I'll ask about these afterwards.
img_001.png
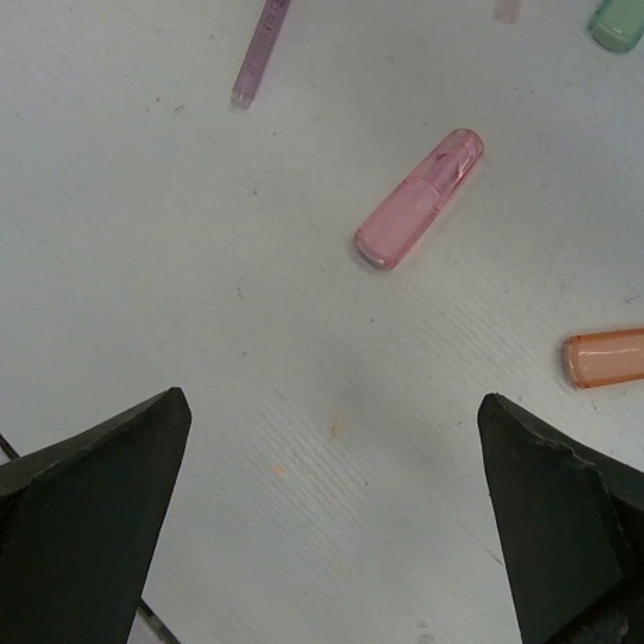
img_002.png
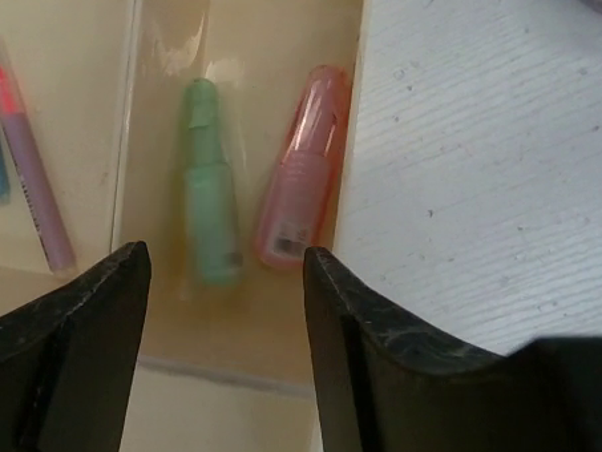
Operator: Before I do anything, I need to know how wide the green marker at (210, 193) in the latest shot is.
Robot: about 2 centimeters
